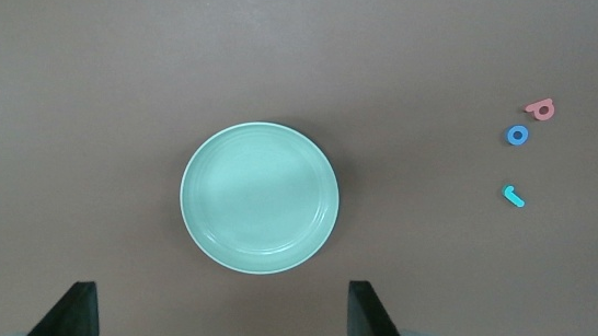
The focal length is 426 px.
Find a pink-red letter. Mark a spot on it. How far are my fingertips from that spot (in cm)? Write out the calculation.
Where the fingertips would meet: at (224, 290), depth ≈ 16.4 cm
Pink-red letter: at (540, 110), depth ≈ 51.6 cm
Forward = object depth - fingertip depth = 51.6 - 16.4 = 35.2 cm
Right of the fingertips ≈ 36.5 cm
Down from the fingertips ≈ -8.8 cm
Straight-line distance = sqrt(forward^2 + right^2 + down^2) = sqrt(35.2^2 + 36.5^2 + (-8.8)^2) = 51.5 cm
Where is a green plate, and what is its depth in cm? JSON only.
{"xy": [258, 197], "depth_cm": 54.9}
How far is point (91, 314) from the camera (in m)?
0.15
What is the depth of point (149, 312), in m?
0.59
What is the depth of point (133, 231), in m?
0.57
